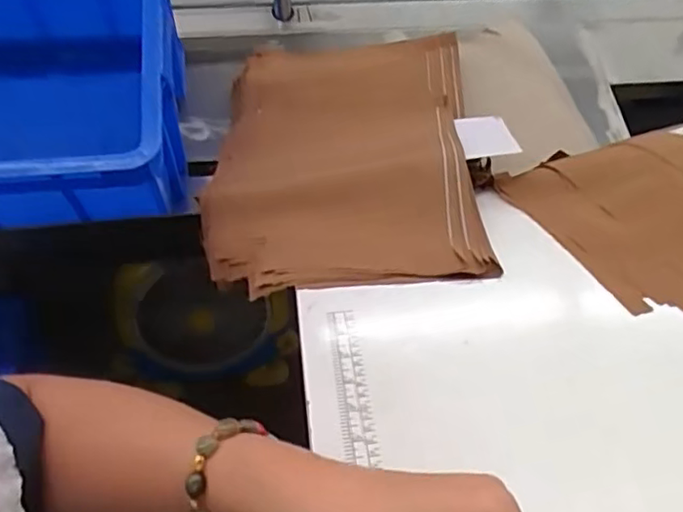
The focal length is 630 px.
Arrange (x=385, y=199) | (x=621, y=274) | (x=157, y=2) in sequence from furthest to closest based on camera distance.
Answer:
(x=157, y=2) > (x=385, y=199) > (x=621, y=274)

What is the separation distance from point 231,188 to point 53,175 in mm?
162

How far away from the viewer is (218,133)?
0.813 m

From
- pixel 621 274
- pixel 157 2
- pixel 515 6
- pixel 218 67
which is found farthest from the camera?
pixel 515 6

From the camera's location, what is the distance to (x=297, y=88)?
0.828 meters

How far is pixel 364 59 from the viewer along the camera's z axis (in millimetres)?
874

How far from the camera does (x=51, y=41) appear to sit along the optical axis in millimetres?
834

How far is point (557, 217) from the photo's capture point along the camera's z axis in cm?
61.8

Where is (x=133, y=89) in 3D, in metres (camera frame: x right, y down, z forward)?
(-0.270, -0.218, 0.840)

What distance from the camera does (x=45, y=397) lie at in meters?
0.370

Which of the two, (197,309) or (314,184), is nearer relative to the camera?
(314,184)

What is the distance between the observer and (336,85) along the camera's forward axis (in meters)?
0.834

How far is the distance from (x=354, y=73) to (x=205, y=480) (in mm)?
652

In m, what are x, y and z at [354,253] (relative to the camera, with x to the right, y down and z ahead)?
(0.012, -0.002, 0.570)

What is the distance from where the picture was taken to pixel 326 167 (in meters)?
0.658

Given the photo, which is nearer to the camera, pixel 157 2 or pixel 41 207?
pixel 41 207

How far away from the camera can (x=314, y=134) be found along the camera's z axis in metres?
0.737

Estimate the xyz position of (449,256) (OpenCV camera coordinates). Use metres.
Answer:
(0.098, 0.001, 0.565)

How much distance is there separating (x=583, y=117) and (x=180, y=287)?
23.56 inches

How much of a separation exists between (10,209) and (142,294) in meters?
0.282

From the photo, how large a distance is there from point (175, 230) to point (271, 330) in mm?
311

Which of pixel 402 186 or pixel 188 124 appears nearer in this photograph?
pixel 402 186

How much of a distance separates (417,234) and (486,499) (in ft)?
1.134
